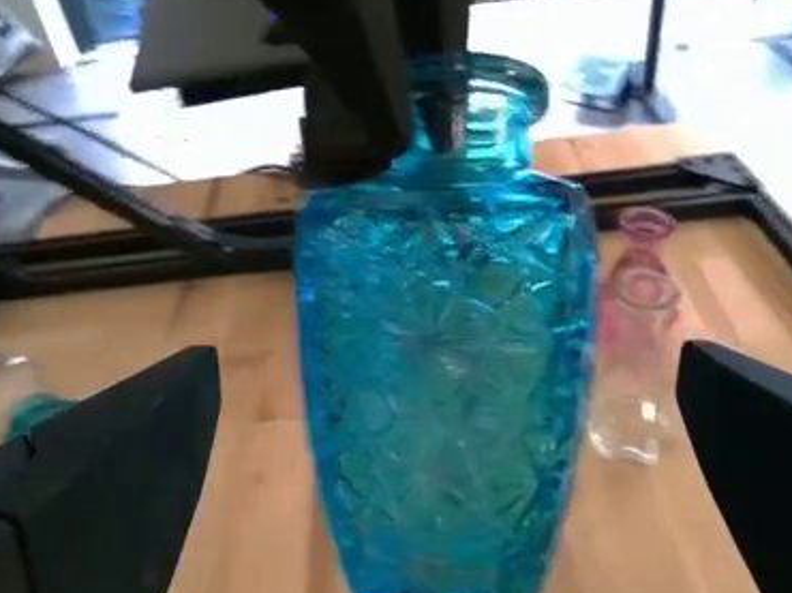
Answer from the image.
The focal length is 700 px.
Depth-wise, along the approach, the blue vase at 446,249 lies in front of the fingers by 4.2 cm.
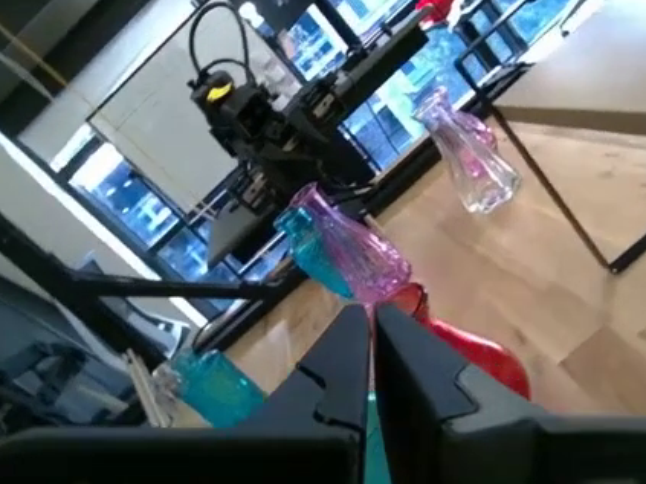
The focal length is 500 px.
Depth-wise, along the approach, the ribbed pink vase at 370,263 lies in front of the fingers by 39.4 cm.
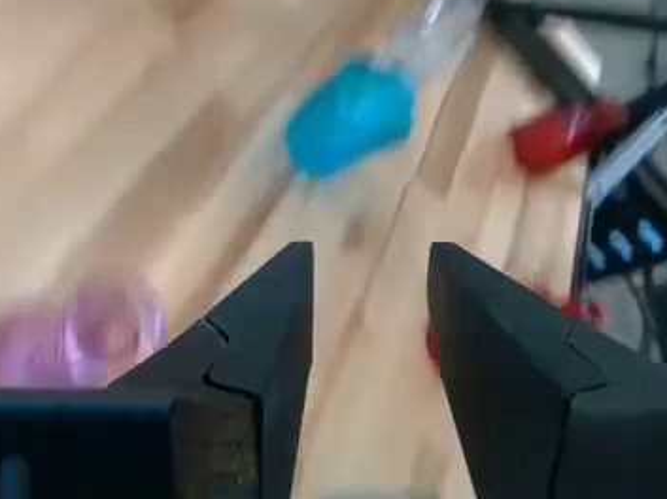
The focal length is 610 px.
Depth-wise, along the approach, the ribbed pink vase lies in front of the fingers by 6.5 cm.
